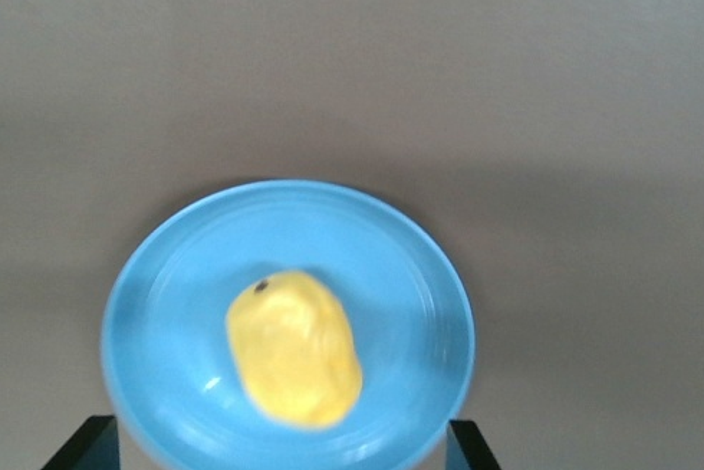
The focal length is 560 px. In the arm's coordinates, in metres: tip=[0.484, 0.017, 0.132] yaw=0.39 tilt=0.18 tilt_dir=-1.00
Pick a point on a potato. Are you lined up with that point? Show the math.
Potato: pixel (292, 347)
Going straight down, the gripper lands at: (291, 293)
Error right in the picture ≈ 0.000 m
Error up in the picture ≈ -0.024 m
Picture right, in the arm's axes = (cos(yaw), sin(yaw)) = (cos(0.39), sin(0.39)) = (0.925, 0.380)
Picture up, in the arm's axes = (-sin(yaw), cos(yaw)) = (-0.380, 0.925)
Move = error right × picture right + error up × picture up = 0.000 × (0.925, 0.380) + (-0.024) × (-0.380, 0.925) = (0.009, -0.022) m
Target = tip + move = (0.484, 0.017) + (0.009, -0.022) = (0.493, -0.005) m
Length of the move = √(0.009² + (-0.022)²) = 0.024 m
Lined up (within 0.02 m)? 0.024 ≥ 0.02, so no
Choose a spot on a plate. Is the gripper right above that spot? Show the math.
Plate: pixel (163, 314)
Going straight down, the gripper lands at: (291, 293)
Error right in the picture ≈ -0.069 m
Error up in the picture ≈ -0.024 m
Picture right, in the arm's axes = (cos(yaw), sin(yaw)) = (cos(0.39), sin(0.39)) = (0.925, 0.380)
Picture up, in the arm's axes = (-sin(yaw), cos(yaw)) = (-0.380, 0.925)
Move = error right × picture right + error up × picture up = -0.069 × (0.925, 0.380) + (-0.024) × (-0.380, 0.925) = (-0.055, -0.048) m
Target = tip + move = (0.484, 0.017) + (-0.055, -0.048) = (0.429, -0.031) m
Length of the move = √((-0.055)² + (-0.048)²) = 0.073 m
Lined up (within 0.02 m)? 0.073 ≥ 0.02, so no
